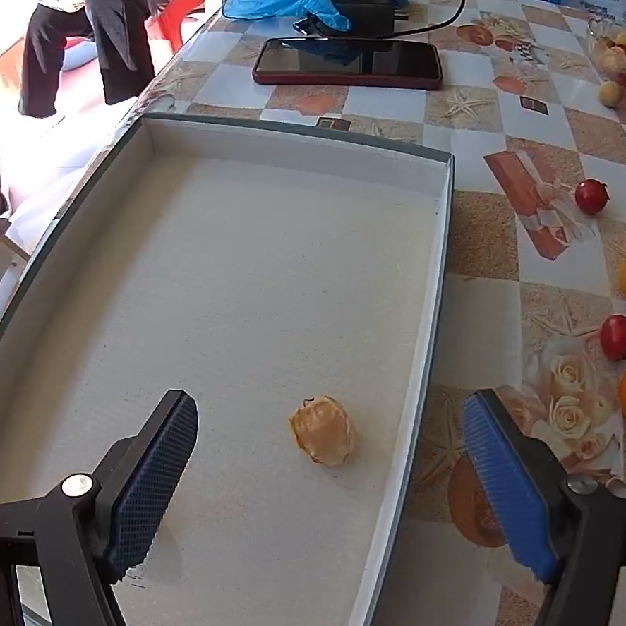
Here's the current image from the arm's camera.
(1) Within the frame, could more equal-width items be lined up side by side to the right of the shallow white tray at (442, 239) than to its left?
Solution: no
(2) With y measured upward from the image's bottom edge, is the y of the husked tan fruit at (322, 430) greater than the y of the phone?
Solution: no
(3) If the camera's view of one object were obstructed by the other after lining them up, which would be getting obstructed, the phone or the husked tan fruit at (322, 430)?
Solution: the phone
(4) If the photo is revealed on screen with a downward wipe, which of the husked tan fruit at (322, 430) or the phone shows up first?
Solution: the phone
